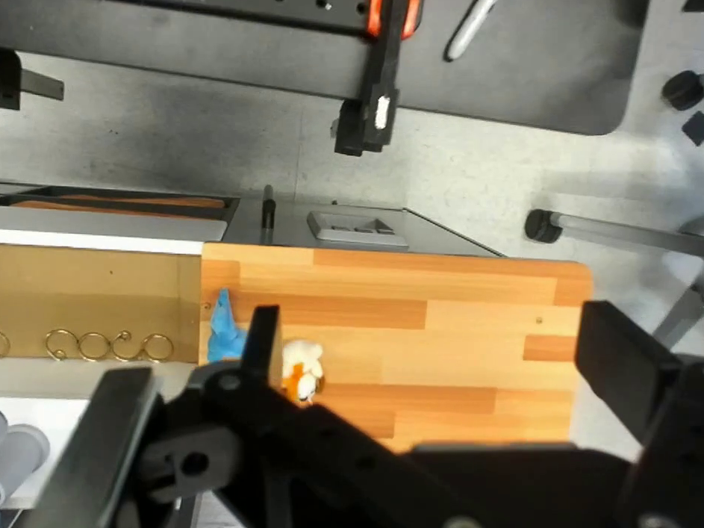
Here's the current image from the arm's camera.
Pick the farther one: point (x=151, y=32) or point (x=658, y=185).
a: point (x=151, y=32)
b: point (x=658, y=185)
b
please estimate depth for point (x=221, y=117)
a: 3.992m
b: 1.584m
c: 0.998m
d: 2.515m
c
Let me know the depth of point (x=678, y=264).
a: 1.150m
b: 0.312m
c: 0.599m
a
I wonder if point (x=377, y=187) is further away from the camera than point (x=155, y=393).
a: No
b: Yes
b
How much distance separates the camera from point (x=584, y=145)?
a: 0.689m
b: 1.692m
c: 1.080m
c
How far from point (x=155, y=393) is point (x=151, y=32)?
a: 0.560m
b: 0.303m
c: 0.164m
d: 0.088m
b
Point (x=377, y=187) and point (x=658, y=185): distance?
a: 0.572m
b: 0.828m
a
